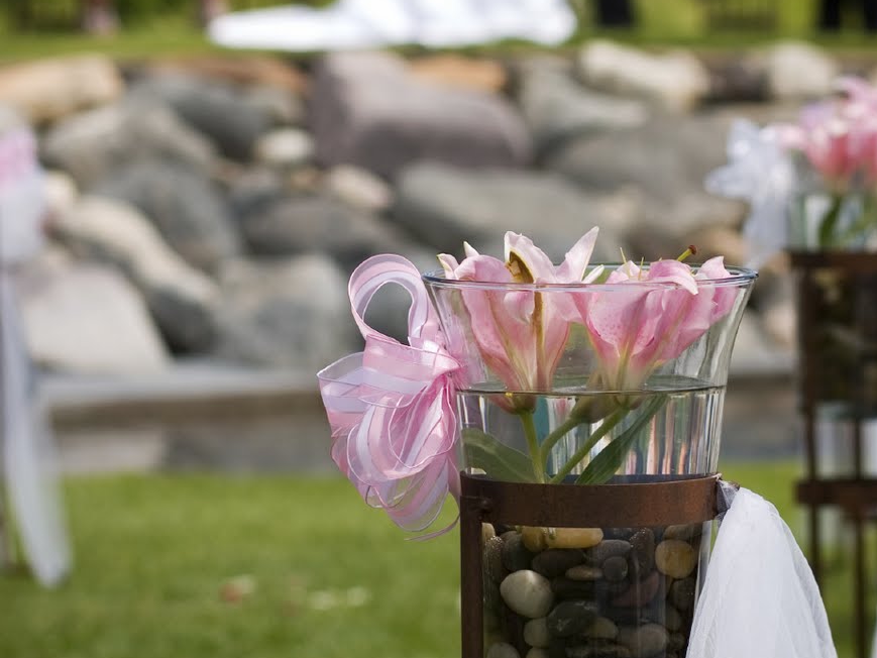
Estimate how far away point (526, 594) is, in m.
3.383
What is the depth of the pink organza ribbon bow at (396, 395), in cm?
352.1
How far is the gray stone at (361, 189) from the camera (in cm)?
1953.1
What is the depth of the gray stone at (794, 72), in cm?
2098.4
